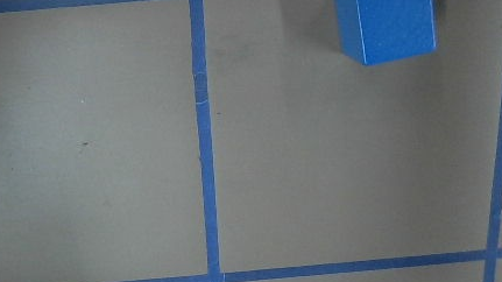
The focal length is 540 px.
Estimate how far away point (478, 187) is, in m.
0.44
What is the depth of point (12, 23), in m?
0.39
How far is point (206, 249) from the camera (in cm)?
45.1
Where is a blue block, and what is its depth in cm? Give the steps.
Pixel: (387, 16)
Edges: (339, 26), (432, 14)
Apparent size = sqrt((432 - 339)**2 + (26 - 14)**2) = 94 px
Actual size ~ 6.1 cm
Depth = focal length * actual size / apparent size = 540 * 6.1 / 94 = 35.0 cm
